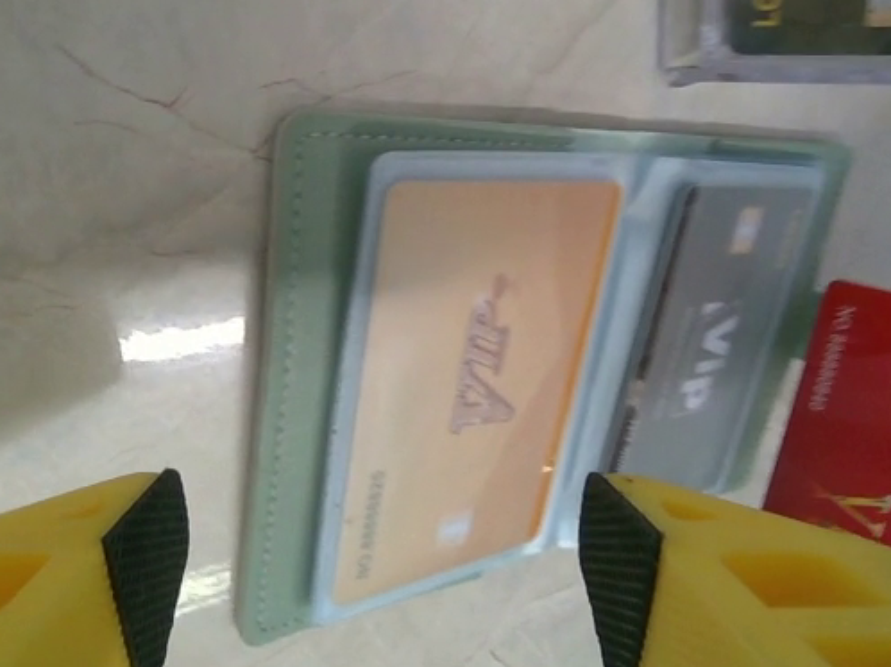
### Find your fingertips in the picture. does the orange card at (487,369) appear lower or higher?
higher

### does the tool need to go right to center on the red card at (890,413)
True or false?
true

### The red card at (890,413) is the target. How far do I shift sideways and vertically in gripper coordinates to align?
4.7in right; 1.4in down

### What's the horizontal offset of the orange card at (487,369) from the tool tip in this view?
0.8in right

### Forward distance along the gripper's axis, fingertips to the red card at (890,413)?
2.4in

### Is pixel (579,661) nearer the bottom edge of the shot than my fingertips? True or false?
true

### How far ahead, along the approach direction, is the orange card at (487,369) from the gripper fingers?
1.7in

